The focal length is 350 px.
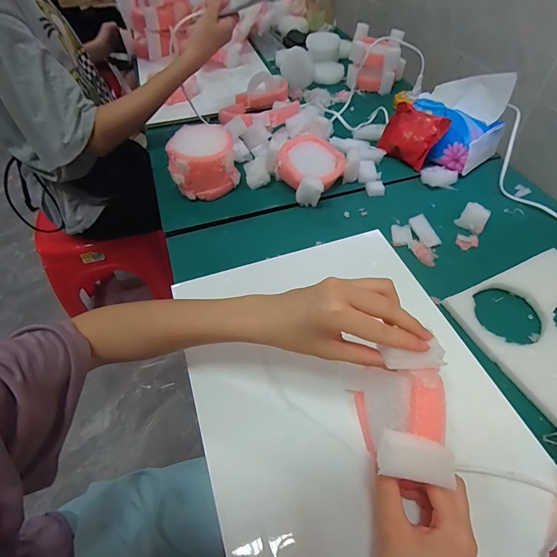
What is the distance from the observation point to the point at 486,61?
0.771 meters

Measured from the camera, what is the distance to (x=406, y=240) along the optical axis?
1.624 ft

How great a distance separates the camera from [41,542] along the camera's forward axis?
0.405 meters

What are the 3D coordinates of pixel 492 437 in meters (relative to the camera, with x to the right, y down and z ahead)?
(0.205, 0.152, 0.328)

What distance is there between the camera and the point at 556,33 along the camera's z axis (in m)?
0.625

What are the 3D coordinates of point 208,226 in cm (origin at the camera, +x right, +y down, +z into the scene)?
(-10.6, -7.7, 53.5)

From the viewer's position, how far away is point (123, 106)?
1.910 feet

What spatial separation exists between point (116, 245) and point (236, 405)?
27.93 inches

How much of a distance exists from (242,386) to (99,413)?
96.1cm

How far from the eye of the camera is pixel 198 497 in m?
0.430

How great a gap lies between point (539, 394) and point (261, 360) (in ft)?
0.923

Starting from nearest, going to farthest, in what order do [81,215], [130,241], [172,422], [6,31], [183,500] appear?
[183,500] < [6,31] < [81,215] < [130,241] < [172,422]

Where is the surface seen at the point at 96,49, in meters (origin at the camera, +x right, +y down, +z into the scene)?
(-0.500, -0.629, 0.996)

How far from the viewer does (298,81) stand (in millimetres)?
863

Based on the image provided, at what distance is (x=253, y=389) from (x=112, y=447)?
896mm

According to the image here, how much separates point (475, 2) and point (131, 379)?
1.376m

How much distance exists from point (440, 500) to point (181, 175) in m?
0.496

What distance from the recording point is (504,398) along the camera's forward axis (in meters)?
0.365

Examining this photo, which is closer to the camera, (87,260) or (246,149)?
(246,149)

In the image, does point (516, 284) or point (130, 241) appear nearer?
point (516, 284)

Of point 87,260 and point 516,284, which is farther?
point 87,260

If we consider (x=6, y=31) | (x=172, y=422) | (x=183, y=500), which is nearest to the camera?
(x=183, y=500)

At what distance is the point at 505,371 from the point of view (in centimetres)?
36.9
